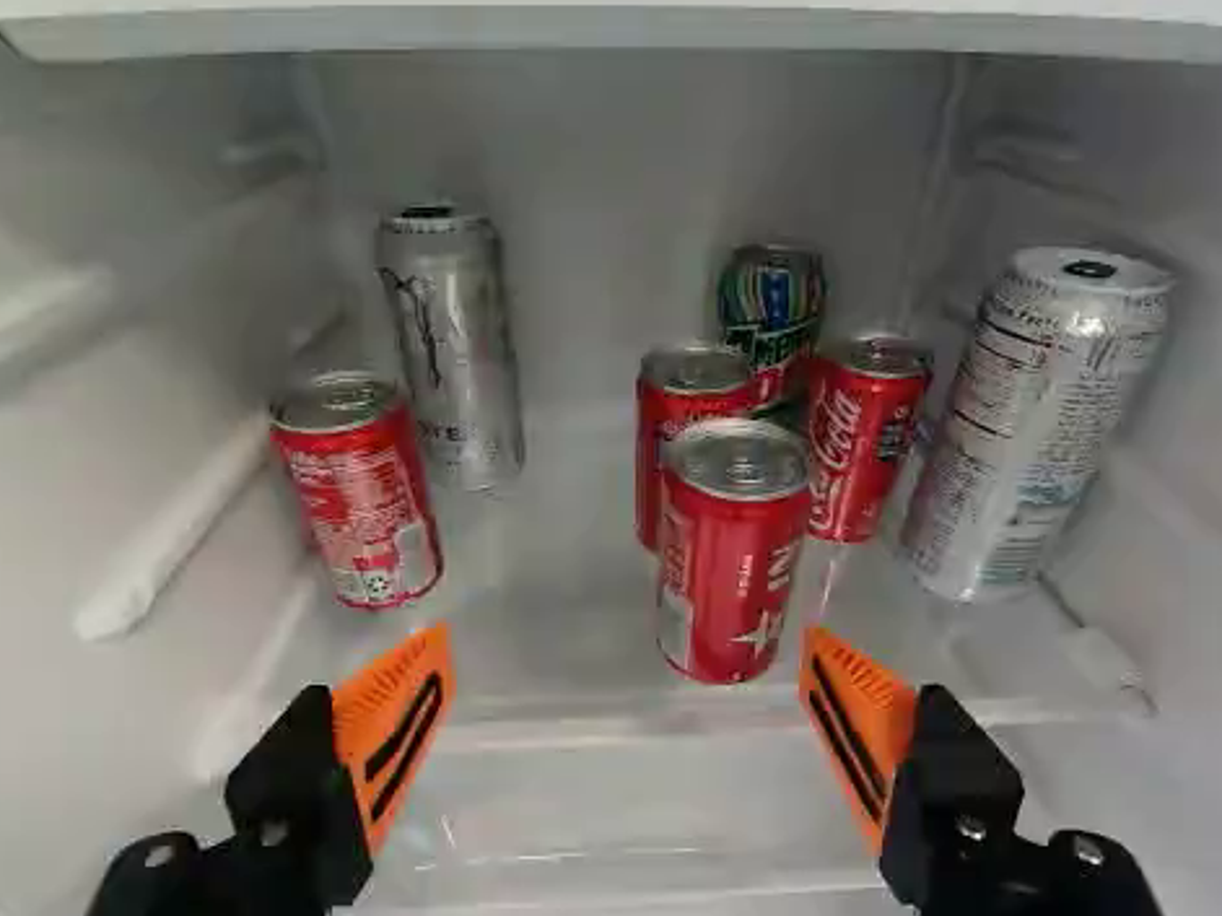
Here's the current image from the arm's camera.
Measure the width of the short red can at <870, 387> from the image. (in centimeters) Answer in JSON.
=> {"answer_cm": 5}
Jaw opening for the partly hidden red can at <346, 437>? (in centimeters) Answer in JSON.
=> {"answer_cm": 5}
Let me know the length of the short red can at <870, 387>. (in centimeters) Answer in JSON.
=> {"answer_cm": 11}
